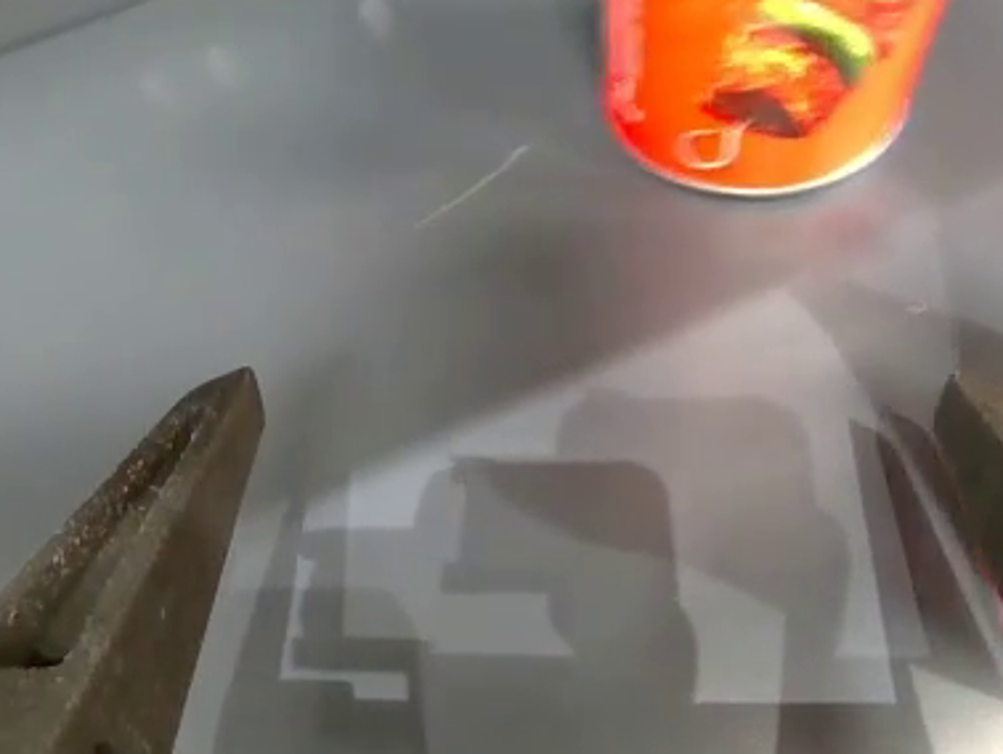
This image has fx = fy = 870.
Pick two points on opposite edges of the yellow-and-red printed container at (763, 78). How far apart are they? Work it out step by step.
Physical size ~ 5.9 cm
Edges: (606, 78), (916, 78)
Size in the image = 916 - 606 = 310 px
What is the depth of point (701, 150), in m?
0.172
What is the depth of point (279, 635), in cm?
14.6
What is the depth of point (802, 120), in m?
0.163
